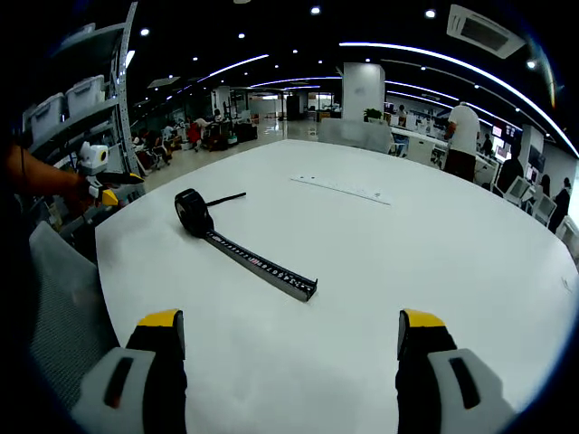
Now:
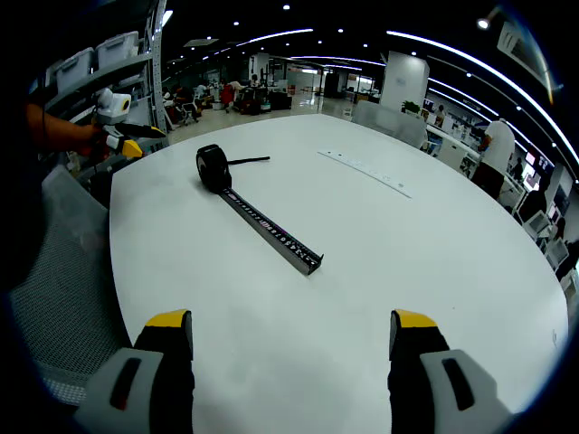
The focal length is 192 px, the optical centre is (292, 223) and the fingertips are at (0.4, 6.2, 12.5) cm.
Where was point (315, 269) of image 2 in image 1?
[311, 294]
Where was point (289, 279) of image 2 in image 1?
[287, 308]
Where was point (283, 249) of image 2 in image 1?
[277, 281]
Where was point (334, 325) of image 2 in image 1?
[340, 342]
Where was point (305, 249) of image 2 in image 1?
[298, 277]
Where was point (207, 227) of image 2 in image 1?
[198, 272]
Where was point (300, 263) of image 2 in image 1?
[297, 292]
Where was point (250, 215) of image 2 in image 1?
[237, 254]
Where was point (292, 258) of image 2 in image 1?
[288, 288]
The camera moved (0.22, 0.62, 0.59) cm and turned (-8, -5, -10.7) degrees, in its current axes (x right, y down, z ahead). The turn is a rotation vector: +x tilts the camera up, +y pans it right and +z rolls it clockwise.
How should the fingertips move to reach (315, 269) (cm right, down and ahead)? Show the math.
In image 1: (311, 294)
Lens distortion: small
Without the rotation = (311, 294) rotated by (8, 5, 10.7) degrees = (316, 269)
Disparity in x = 316 - 315 = 1 px, too small to triangulate
Depth ≈ 24.5 cm
Right of the camera = (x - centre x) × depth / focal length = (315 - 292) × 24.5 / 192 = 2.9 cm
Down from the camera = (y - centre y) × depth / focal length = (269 - 223) × 24.5 / 192 = 5.9 cm
Offset = (right, down, depth) - fingertips = (2.9, 5.9, 24.5) - (0.4, 6.2, 12.5) = (2.5, -0.3, 12.0) cm
Between the fingers? no
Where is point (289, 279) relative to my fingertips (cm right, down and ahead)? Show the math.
In image 1: (287, 308)
Lens distortion: small
Without the rotation = (287, 308) rotated by (8, 5, 10.7) degrees = (291, 277)
Disparity in x = 291 - 289 = 2 px, too small to triangulate
Depth ≈ 23.5 cm
Right of the camera ≈ -0.3 cm
Down from the camera ≈ 7.1 cm
Offset = (right, down, depth) - fingertips = (-0.3, 7.1, 23.5) - (0.4, 6.2, 12.5) = (-0.7, 0.9, 11.0) cm
Between the fingers? no
